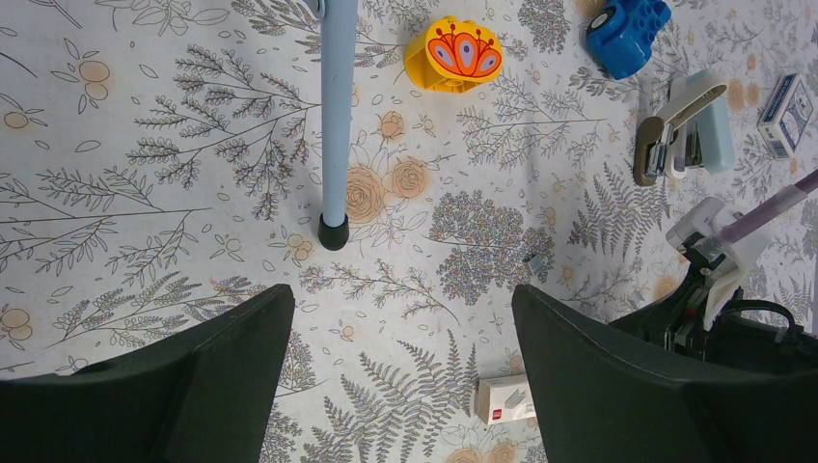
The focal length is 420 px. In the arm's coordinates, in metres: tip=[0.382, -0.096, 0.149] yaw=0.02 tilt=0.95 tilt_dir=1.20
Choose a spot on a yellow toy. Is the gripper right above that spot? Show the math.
Yellow toy: at (452, 58)
Where the gripper would land: (309, 260)
Gap right in the image ≈ 0.088 m
Gap up in the image ≈ 0.135 m
Image right, in the arm's axes = (cos(yaw), sin(yaw)) = (cos(0.02), sin(0.02)) = (1.000, 0.020)
Image up, in the arm's axes = (-sin(yaw), cos(yaw)) = (-0.020, 1.000)
Move = gap right * image right + gap up * image up = 0.088 * (1.000, 0.020) + 0.135 * (-0.020, 1.000) = (0.085, 0.137) m
Goal = tip + move = (0.382, -0.096) + (0.085, 0.137) = (0.467, 0.041) m
Distance to move = sqrt(0.085^2 + 0.137^2) = 0.161 m
Lined up (within 0.02 m)? 0.161 >= 0.02, so no
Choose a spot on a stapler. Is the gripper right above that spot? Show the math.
Stapler: at (683, 135)
Where the gripper would land: (309, 260)
Gap right in the image ≈ 0.364 m
Gap up in the image ≈ 0.113 m
Image right, in the arm's axes = (cos(yaw), sin(yaw)) = (cos(0.02), sin(0.02)) = (1.000, 0.020)
Image up, in the arm's axes = (-sin(yaw), cos(yaw)) = (-0.020, 1.000)
Move = gap right * image right + gap up * image up = 0.364 * (1.000, 0.020) + 0.113 * (-0.020, 1.000) = (0.362, 0.120) m
Goal = tip + move = (0.382, -0.096) + (0.362, 0.120) = (0.744, 0.024) m
Distance to move = sqrt(0.362^2 + 0.120^2) = 0.381 m
Lined up (within 0.02 m)? 0.381 >= 0.02, so no
